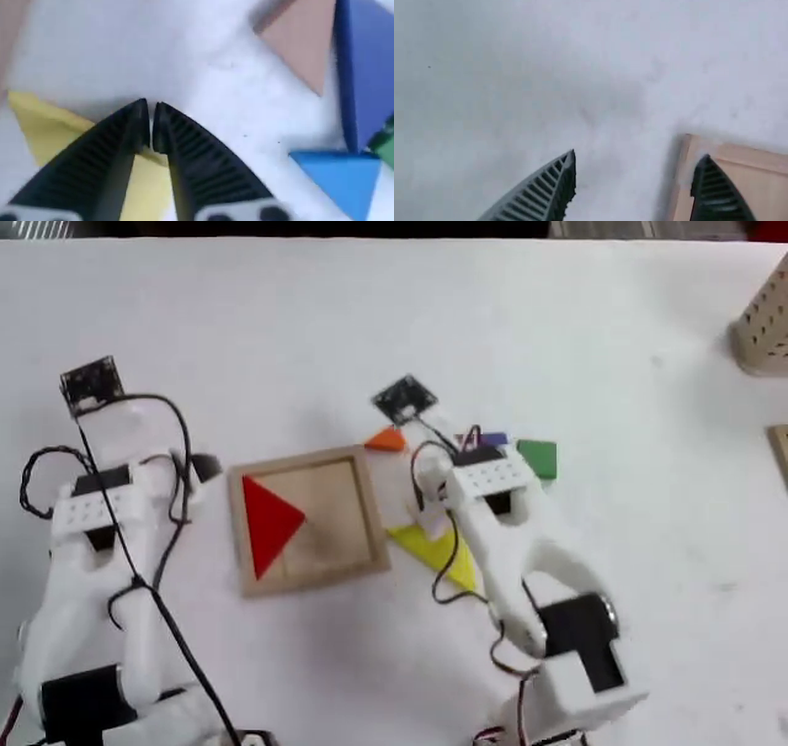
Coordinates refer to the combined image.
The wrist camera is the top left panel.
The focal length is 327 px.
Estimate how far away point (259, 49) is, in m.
0.115
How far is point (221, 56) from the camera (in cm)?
11.5
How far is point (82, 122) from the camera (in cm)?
11.8
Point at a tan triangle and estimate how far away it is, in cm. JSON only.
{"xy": [303, 26], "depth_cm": 10.7}
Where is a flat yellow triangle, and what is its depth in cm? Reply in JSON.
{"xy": [48, 126], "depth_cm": 11.8}
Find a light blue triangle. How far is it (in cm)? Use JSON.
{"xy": [339, 171], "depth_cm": 12.1}
